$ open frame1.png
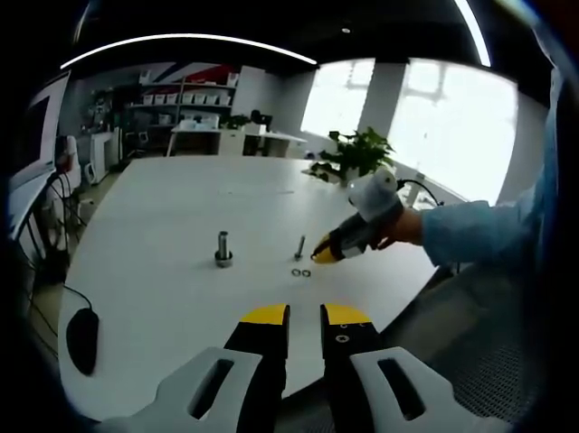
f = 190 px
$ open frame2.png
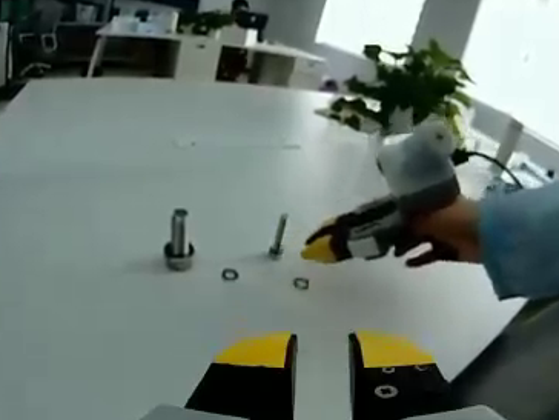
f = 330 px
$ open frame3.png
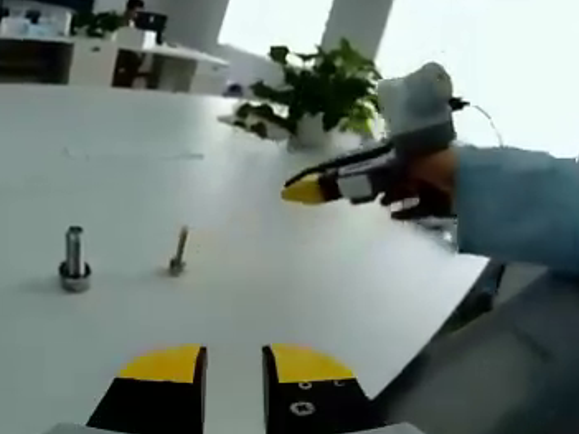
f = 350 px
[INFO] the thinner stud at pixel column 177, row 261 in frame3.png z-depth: 38.1 centimeters.
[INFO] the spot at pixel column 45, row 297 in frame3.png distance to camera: 27.5 centimeters.
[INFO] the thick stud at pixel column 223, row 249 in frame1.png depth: 31.9 centimeters.
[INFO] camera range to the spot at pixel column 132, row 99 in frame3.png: 96.0 centimeters.
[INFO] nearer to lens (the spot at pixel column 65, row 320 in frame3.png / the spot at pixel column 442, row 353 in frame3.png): The spot at pixel column 65, row 320 in frame3.png.
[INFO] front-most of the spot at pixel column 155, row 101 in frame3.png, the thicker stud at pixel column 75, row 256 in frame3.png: The thicker stud at pixel column 75, row 256 in frame3.png.
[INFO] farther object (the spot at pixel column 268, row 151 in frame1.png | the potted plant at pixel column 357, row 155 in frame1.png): The spot at pixel column 268, row 151 in frame1.png.
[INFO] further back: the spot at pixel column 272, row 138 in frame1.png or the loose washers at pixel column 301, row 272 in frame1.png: The spot at pixel column 272, row 138 in frame1.png.
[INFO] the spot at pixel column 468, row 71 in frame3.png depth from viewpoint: 213.4 centimeters.
